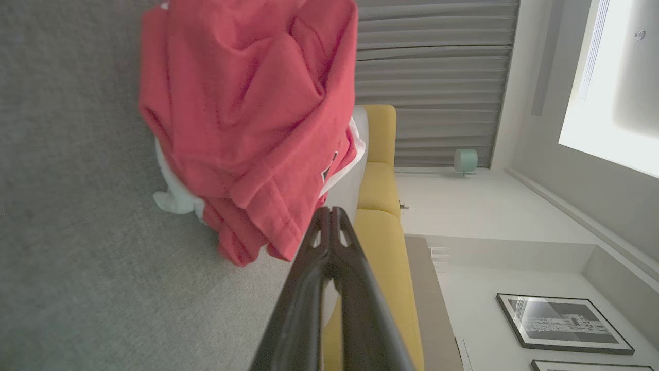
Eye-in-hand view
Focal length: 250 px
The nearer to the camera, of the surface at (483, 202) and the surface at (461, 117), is the surface at (483, 202).
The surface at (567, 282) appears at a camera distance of 184 centimeters.
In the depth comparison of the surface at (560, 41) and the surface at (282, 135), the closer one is the surface at (282, 135).
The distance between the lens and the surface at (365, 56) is 324 centimeters.
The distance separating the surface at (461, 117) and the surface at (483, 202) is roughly 142 centimeters.
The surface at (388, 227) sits 157 centimeters from the camera.
